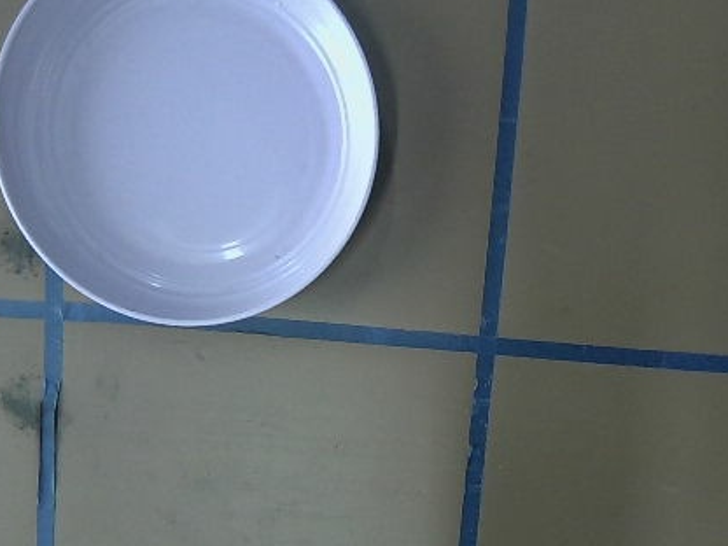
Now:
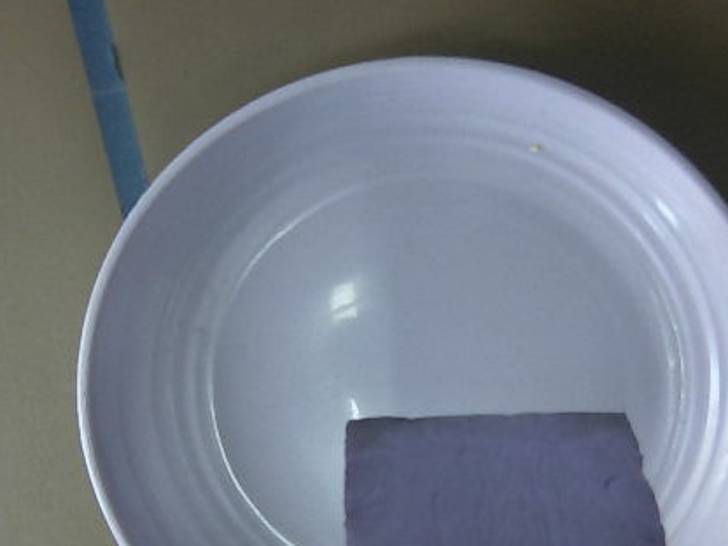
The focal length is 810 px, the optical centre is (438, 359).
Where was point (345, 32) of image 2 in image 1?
out of view
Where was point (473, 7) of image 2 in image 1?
out of view
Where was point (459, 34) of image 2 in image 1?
out of view
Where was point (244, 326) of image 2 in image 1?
[101, 66]
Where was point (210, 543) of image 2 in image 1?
[46, 187]
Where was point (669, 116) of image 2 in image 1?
[353, 8]
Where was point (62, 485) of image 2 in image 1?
out of view
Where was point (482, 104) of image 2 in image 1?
out of view
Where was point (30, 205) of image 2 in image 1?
out of view
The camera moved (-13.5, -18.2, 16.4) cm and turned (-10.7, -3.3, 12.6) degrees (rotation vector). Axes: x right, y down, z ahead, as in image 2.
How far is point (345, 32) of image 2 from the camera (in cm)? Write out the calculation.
In image 1: out of view, so can't triangulate
Depth ≈ 22.2 cm
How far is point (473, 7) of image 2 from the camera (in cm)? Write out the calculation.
In image 1: out of view, so can't triangulate
Depth ≈ 21.9 cm
